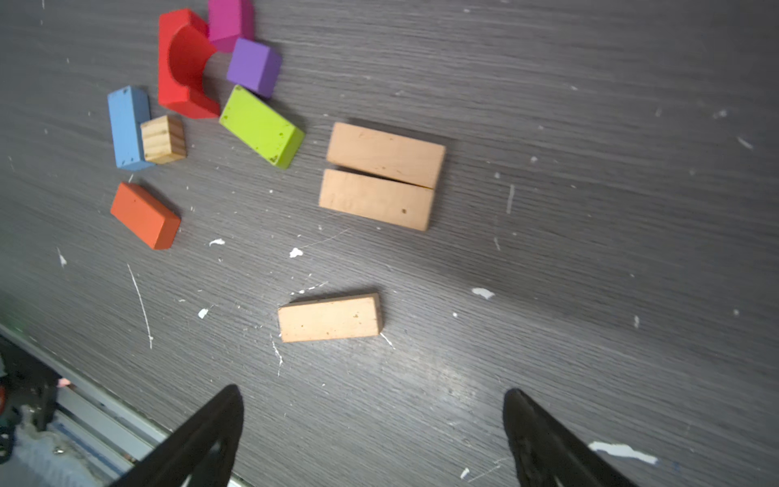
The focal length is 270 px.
Q1. Would the blue block near (128,100) get closer to the centre if the camera's view shifted right?
A1. no

Q2. From the wrist camera's view, which side of the red arch faces away from the gripper: right or left?
A2. left

Q3. If I exchange the positions of the blue block near (128,100) and the purple block near (255,63), which way does the purple block near (255,63) travel in this photo, right or left?
A3. left

Q4. If only the gripper can be moved, which way, right or left, should it go in the camera image to line up with the red arch?
A4. left

